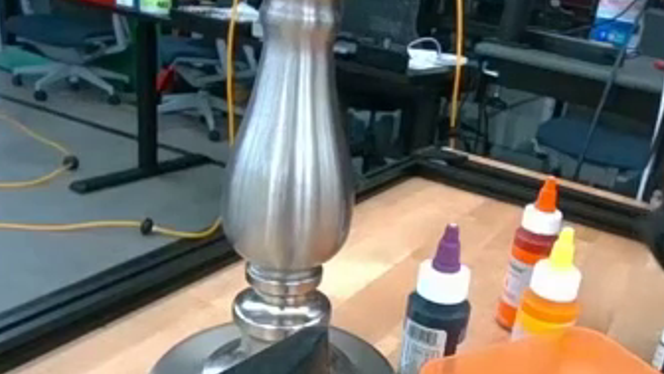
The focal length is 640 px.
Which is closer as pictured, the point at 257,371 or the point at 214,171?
the point at 257,371

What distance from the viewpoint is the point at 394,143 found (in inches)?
102.26

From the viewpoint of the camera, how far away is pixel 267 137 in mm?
287

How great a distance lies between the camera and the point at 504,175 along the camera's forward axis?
0.814 meters

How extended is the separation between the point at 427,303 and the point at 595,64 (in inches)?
35.83

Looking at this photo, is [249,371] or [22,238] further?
[22,238]

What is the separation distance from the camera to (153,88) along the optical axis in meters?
2.795

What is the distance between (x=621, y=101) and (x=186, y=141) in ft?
8.639

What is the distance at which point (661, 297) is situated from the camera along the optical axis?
56.1cm

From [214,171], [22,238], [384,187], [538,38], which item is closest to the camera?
[384,187]

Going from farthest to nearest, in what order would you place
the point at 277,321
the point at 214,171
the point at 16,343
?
the point at 214,171 → the point at 16,343 → the point at 277,321

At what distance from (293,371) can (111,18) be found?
389.3cm

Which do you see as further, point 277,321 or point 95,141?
point 95,141

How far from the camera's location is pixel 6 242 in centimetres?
222.4

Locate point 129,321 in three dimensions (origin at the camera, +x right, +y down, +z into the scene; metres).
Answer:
(-0.130, 0.089, 0.442)

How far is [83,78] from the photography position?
3750 millimetres

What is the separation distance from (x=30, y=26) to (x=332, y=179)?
3682 mm

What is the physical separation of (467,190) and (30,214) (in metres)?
2.004

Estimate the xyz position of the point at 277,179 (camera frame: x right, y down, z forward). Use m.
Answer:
(-0.022, -0.003, 0.286)

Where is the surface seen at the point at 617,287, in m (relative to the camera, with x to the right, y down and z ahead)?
(0.272, 0.095, 0.571)

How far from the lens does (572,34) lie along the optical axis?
1.194 meters

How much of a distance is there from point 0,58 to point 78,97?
16.28 inches

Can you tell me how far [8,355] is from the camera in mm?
397
